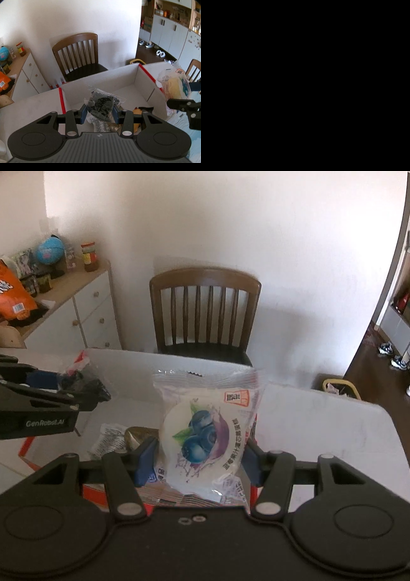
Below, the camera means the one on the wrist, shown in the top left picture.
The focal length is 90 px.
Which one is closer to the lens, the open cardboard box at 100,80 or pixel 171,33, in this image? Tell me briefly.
The open cardboard box at 100,80 is closer to the camera.
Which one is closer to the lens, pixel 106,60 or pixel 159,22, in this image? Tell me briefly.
Pixel 106,60 is closer to the camera.
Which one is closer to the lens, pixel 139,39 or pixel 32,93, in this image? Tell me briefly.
Pixel 32,93 is closer to the camera.
